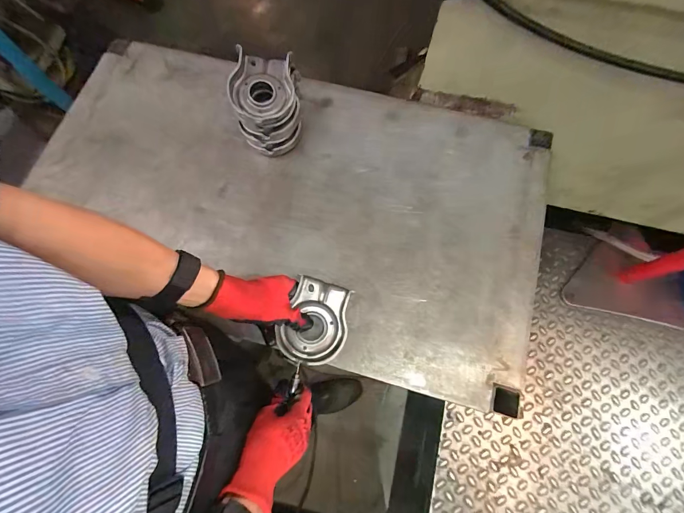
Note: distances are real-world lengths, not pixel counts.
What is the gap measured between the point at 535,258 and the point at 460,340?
186 mm

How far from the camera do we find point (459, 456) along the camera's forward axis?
0.85 meters

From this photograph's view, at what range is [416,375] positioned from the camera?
19.10 inches

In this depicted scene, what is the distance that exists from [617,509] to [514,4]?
3.651 ft

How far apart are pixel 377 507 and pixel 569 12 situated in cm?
134.5

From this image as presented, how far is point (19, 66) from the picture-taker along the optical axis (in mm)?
1006

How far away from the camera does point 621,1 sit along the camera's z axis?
1.389 ft

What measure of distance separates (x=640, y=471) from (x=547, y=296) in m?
0.47

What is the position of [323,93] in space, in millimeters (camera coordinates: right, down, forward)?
(-35, -321, 645)

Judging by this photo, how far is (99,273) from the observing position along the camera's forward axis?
0.31m

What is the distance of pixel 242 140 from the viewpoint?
62.2cm

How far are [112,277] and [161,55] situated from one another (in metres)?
0.60

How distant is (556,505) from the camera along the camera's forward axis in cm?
81.2

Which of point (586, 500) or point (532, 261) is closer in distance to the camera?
point (532, 261)

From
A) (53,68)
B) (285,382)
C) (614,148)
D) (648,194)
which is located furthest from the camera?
(53,68)

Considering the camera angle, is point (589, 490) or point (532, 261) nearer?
point (532, 261)

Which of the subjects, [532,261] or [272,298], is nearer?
[272,298]

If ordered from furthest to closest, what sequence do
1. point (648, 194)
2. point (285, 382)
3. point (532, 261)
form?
point (648, 194) → point (532, 261) → point (285, 382)

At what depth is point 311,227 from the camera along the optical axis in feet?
1.85

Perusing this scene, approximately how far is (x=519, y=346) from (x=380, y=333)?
206 mm

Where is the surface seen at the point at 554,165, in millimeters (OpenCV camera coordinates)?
(495, -213, 764)

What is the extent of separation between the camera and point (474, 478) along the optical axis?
2.745 ft

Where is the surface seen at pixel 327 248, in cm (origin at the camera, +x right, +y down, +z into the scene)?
(-2.4, -1.4, 55.0)
